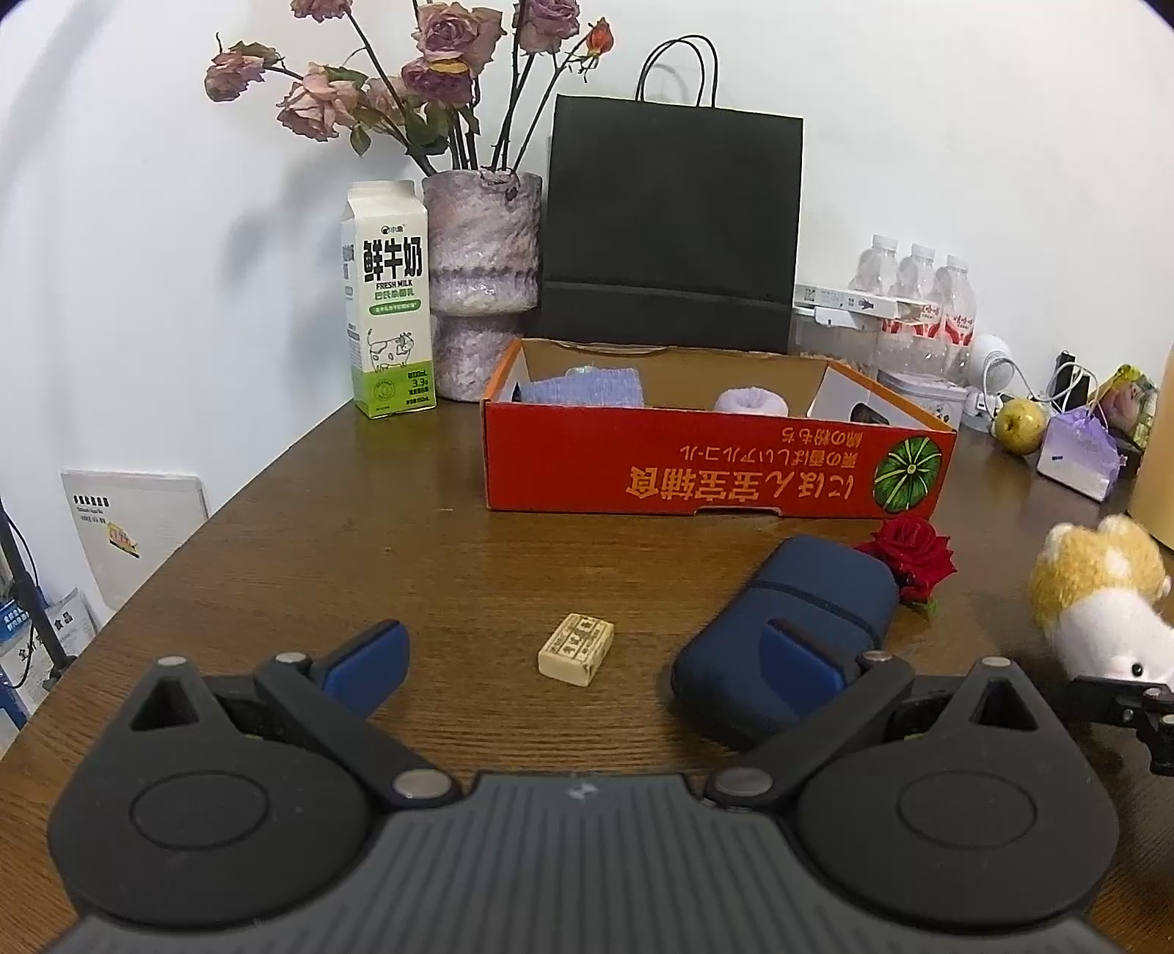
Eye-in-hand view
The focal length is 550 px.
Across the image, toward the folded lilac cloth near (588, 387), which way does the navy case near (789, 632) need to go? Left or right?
Left
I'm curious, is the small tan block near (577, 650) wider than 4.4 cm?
Nope
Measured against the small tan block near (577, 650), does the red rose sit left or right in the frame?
Right
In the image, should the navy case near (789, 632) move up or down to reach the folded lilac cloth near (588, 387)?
Up
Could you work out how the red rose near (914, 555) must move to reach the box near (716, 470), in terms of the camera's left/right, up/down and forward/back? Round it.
Left 10 cm, up 5 cm and forward 7 cm
